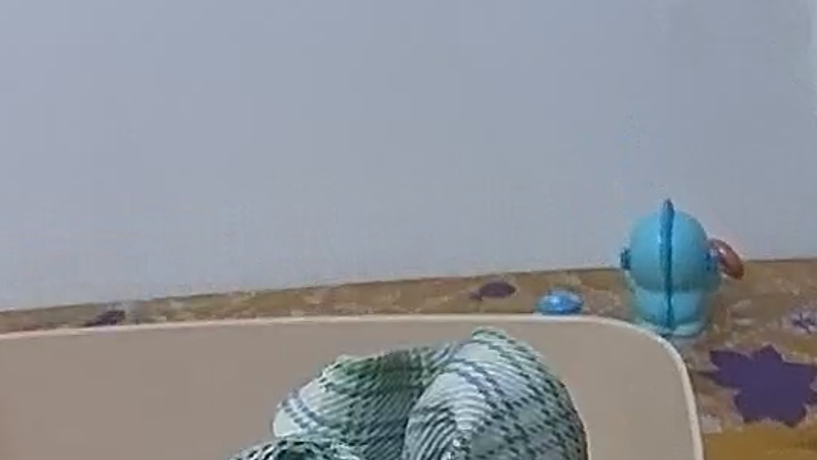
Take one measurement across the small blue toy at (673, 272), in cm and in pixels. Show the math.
Physical size ≈ 5.1 cm
Edge pixels: (627, 243), (708, 294)
Size in pixels = √((708 − 627)² + (294 − 243)²) = 96 px
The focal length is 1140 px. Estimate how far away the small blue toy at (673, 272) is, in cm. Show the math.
Distance = focal length × physical size / size in pixels = 1140 × 5.1 / 96 = 60.6 cm
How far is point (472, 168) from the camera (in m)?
0.672
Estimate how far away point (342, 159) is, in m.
0.675
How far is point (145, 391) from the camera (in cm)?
40.5
